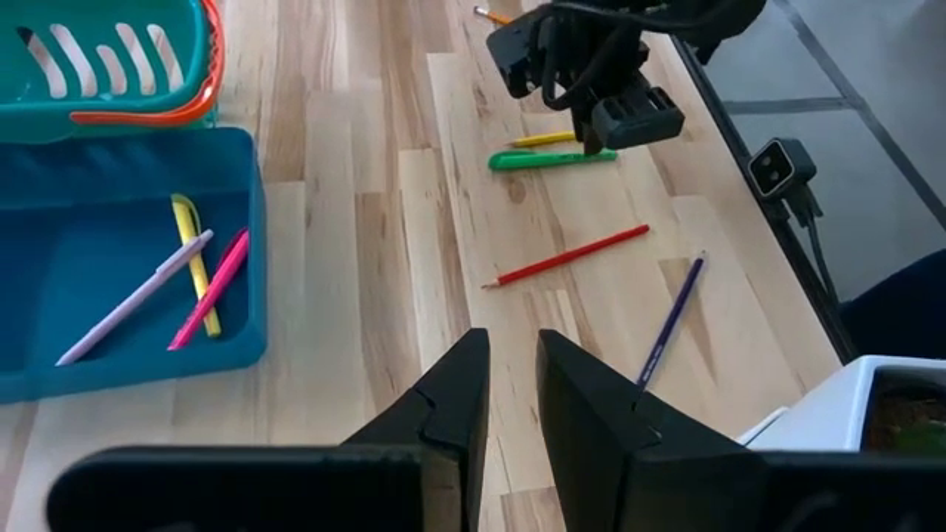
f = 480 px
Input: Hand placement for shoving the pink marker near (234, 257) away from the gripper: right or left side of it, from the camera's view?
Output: Right.
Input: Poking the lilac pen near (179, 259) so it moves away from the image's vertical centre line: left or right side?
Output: Right.
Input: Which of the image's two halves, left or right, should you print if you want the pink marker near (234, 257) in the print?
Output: Left.
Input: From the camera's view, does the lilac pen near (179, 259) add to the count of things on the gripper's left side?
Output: Yes.
